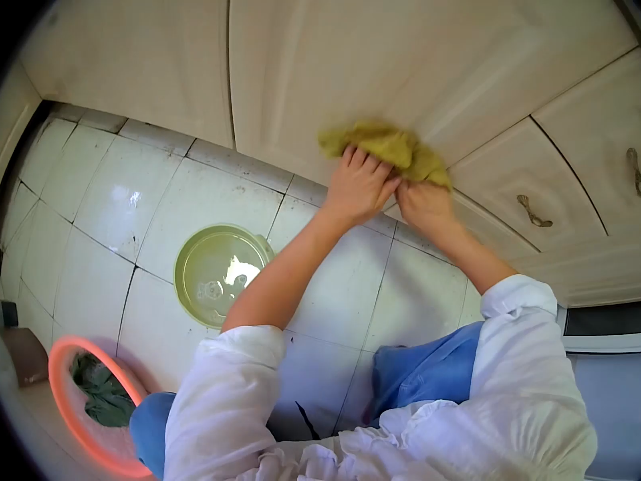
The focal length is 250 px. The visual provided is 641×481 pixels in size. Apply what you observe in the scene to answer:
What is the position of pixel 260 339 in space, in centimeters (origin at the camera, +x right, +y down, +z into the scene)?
(-6.9, 10.9, 25.4)

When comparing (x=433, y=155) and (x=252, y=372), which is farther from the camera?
(x=433, y=155)

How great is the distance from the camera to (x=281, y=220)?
0.575 m

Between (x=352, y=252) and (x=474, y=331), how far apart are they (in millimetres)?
370

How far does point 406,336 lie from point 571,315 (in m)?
1.003

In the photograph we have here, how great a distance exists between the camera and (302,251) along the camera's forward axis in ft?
1.019

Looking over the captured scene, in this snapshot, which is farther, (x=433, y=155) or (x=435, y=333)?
(x=435, y=333)

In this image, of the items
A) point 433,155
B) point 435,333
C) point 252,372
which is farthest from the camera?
point 435,333

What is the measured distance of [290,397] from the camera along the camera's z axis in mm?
493

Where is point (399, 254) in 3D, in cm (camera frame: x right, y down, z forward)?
(20.5, 3.6, 62.1)

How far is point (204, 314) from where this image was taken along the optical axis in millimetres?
439

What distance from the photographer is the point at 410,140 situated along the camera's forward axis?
0.936 feet

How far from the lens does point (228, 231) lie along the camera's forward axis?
468 millimetres

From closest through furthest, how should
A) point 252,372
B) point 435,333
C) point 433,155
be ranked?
point 252,372, point 433,155, point 435,333

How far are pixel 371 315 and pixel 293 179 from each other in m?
0.390

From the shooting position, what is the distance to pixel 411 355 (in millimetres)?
407

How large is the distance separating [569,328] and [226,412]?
1.406m

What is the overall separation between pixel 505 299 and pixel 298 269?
0.913ft

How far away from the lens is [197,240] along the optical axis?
44.5 centimetres

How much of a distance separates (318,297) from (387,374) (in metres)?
0.242

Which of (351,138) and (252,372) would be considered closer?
(252,372)

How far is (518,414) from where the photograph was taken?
0.102m

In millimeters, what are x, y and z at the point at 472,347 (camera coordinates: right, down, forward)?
(186, 134, 242)
